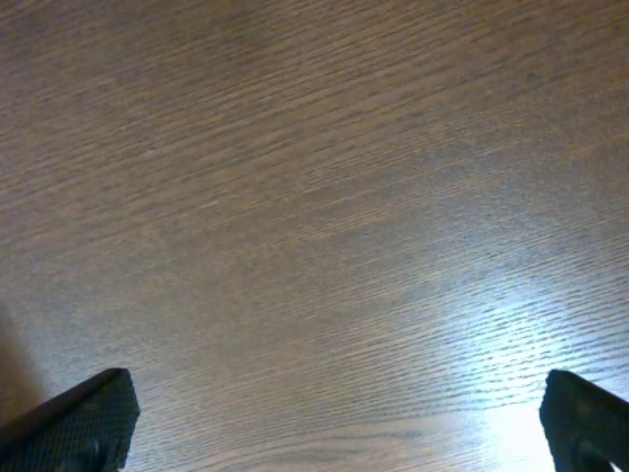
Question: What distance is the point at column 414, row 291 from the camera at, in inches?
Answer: Looks like 8.7 in.

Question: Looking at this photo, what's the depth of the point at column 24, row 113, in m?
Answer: About 0.203 m.

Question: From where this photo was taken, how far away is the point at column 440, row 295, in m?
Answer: I'd say 0.220 m.

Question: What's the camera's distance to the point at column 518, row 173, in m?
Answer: The depth is 0.201 m.

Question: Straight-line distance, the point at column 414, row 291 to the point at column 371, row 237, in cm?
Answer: It's about 3.7 cm.

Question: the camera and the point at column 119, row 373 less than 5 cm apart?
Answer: No

